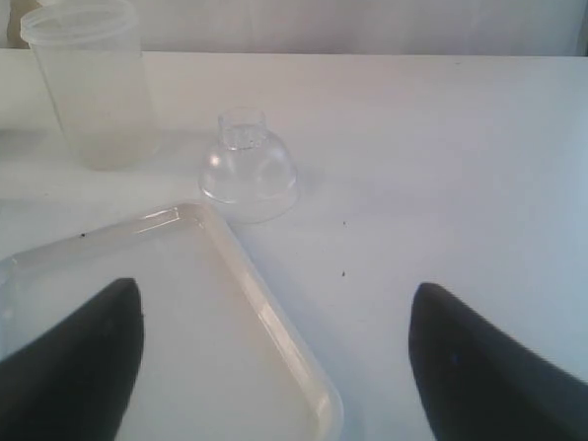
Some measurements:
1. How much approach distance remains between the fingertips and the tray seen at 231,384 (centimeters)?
That'd be 12.6 cm.
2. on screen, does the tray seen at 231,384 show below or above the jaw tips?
The tray seen at 231,384 appears below the jaw tips in the image.
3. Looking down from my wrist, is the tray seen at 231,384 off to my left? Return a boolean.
True
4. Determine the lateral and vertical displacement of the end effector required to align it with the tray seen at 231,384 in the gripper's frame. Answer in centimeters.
It's 2.3 cm left and 12.3 cm down.
